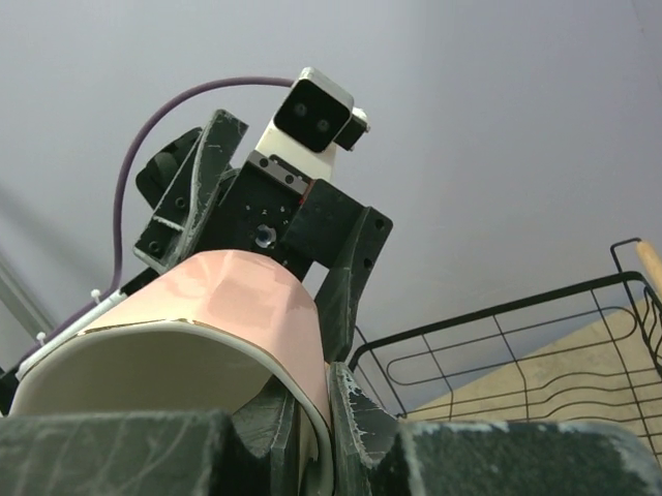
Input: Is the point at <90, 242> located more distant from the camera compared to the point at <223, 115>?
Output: Yes.
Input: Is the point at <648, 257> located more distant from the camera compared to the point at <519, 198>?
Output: No.
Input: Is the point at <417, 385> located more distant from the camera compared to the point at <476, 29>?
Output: Yes.
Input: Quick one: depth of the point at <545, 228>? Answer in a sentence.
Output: Its depth is about 729 mm.
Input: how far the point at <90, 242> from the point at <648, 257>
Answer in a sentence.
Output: I get 794 mm.
